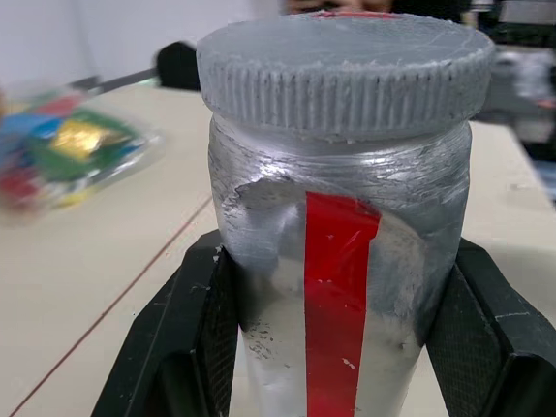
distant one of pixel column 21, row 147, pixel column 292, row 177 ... Pixel column 21, row 147.
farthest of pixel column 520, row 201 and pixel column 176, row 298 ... Pixel column 520, row 201.
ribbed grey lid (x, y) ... column 346, row 70
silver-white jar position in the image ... column 338, row 294
